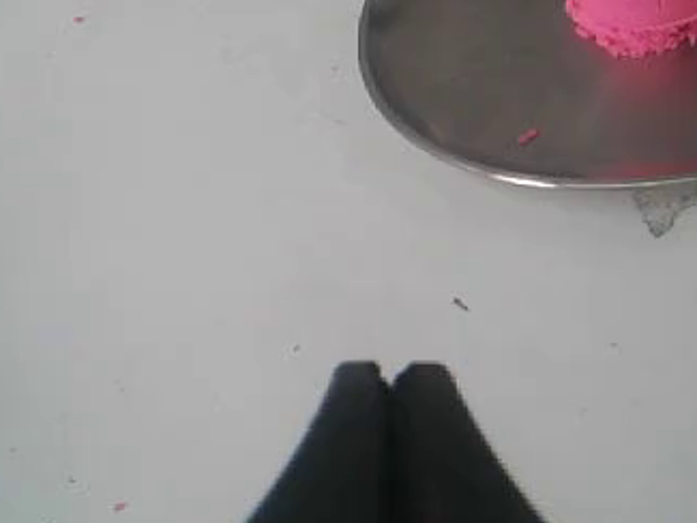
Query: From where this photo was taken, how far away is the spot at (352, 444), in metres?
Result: 0.097
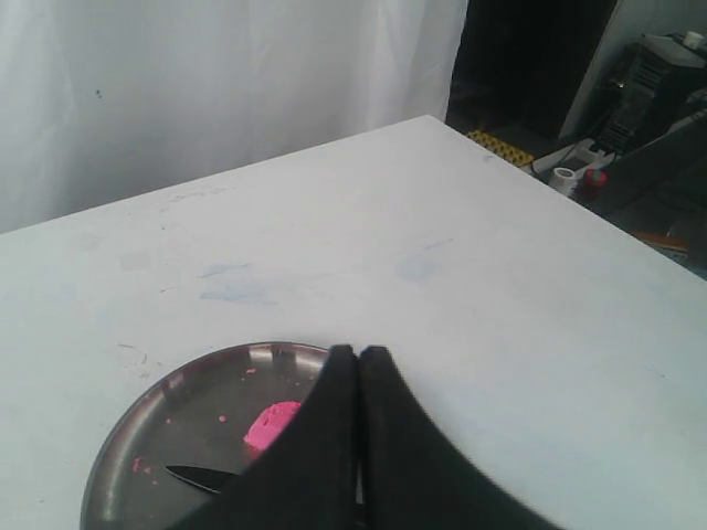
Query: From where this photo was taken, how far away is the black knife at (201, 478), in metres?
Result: 0.415
